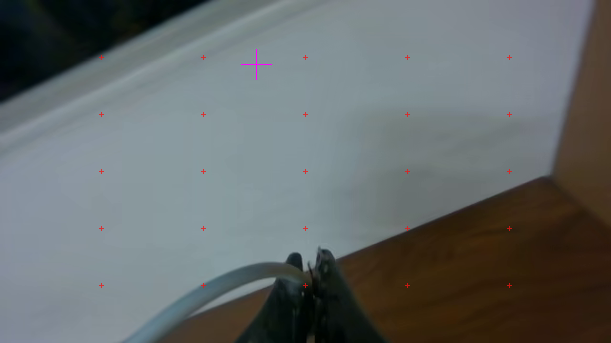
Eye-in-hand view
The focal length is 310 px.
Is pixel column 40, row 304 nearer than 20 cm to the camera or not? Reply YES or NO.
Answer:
NO.
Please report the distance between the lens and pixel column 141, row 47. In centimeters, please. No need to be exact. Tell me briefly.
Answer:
Somewhere near 27 cm.
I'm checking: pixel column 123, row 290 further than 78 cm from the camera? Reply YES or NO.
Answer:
NO.
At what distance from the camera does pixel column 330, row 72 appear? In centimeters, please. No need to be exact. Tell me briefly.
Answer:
29 cm from the camera.
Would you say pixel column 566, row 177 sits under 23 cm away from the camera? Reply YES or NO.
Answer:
NO.
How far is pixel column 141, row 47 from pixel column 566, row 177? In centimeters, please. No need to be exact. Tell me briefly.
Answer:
Around 53 cm.
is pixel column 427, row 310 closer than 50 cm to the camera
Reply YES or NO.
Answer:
YES.
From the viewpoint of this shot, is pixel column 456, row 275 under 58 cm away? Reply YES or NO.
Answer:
YES.
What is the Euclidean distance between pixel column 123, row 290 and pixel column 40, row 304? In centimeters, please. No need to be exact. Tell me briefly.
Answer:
I get 10 cm.
